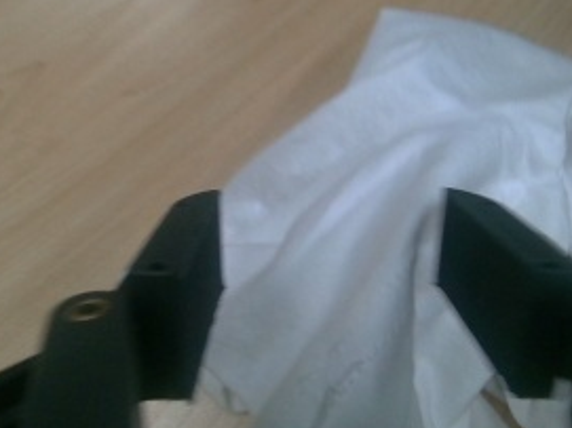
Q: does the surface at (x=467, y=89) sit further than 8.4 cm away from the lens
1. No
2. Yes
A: 2. Yes
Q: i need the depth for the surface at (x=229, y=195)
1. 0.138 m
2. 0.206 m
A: 2. 0.206 m
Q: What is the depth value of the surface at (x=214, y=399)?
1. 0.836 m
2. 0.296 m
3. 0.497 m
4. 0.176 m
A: 4. 0.176 m
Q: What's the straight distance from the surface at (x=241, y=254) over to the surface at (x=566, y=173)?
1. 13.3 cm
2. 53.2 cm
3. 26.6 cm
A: 1. 13.3 cm
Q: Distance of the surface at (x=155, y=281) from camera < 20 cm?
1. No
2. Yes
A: 2. Yes
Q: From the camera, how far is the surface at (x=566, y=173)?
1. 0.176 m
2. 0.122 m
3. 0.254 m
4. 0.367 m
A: 1. 0.176 m
